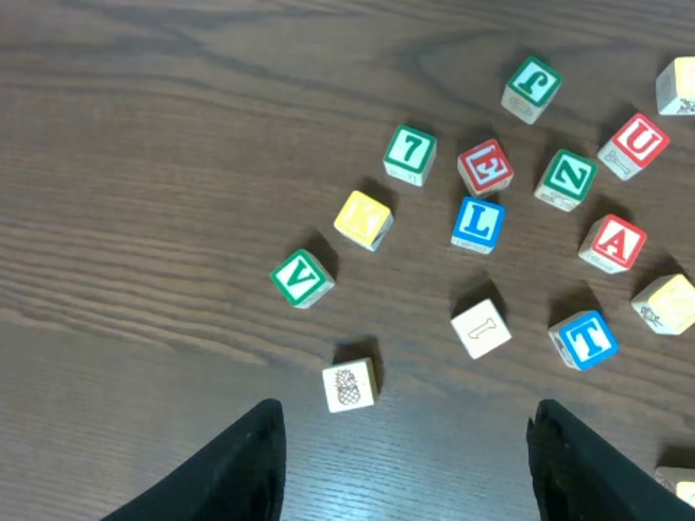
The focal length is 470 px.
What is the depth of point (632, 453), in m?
0.33
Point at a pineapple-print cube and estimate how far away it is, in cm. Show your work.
Location: (349, 378)
Endpoints: (326, 390), (376, 380)
Size in pixels = √((376 − 326)² + (390 − 380)²) = 51 px
True size ≈ 3.4 cm
Depth = focal length × true size ÷ size in pixels = 470 × 3.4 ÷ 51 = 31.3 cm
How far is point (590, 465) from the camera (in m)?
0.07
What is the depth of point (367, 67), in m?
0.38
